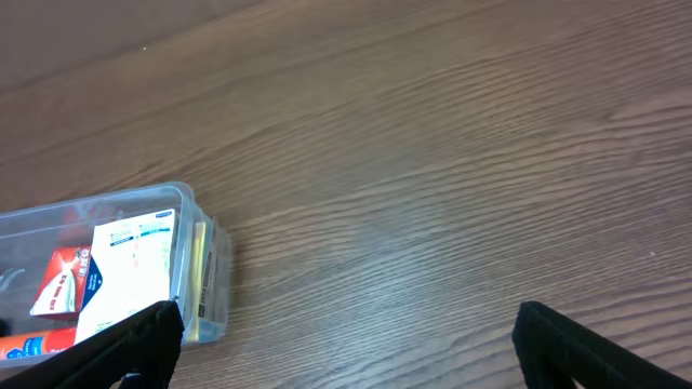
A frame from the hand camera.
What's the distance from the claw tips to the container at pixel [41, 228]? approx. 397 mm
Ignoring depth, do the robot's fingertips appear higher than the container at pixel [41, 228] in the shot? no
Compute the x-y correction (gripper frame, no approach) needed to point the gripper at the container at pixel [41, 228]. left: 306 mm and down: 107 mm
